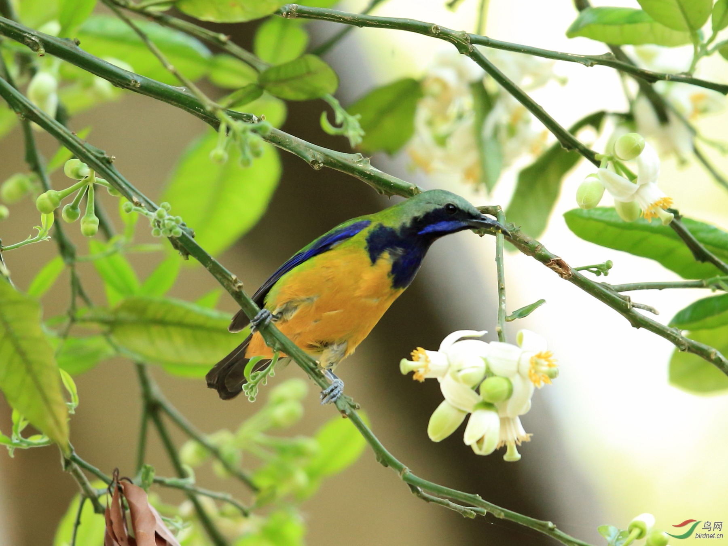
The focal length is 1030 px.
Prompt: Point x=276, y=466 further away than point x=142, y=343?
Response: yes

Prompt: Tell me how far into the scene the bird sits, measured from the camera. No need to be exact.
Response: 60 centimetres

Prompt: How far off is point x=142, y=343 from point x=331, y=255? No need to be exact.
Response: 12 centimetres

Prompt: How far does the camera sit from point x=34, y=17? No need to be exact.
Response: 66 centimetres

Prompt: What's the depth to point x=331, y=255? No need to be exact.
Response: 62 centimetres

Prompt: Estimate the real-world distance between point x=34, y=17 and the bird @ x=345, y=285. No need to be exact.
Response: 27 centimetres

